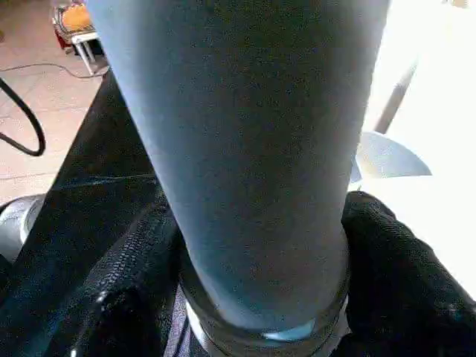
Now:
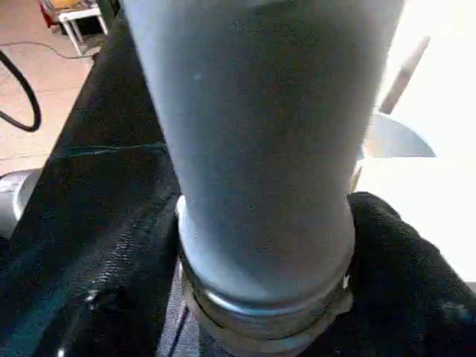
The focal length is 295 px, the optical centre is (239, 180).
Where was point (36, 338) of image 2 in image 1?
out of view
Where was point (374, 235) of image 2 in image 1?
on the gripper
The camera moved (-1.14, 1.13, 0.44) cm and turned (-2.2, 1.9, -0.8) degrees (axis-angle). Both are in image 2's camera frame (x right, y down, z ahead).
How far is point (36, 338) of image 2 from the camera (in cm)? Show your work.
In image 1: out of view, so can't triangulate
Depth ≈ 13.3 cm
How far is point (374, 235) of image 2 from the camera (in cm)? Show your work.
In image 1: it moves with the camera, so can't triangulate
Depth ≈ 7.6 cm
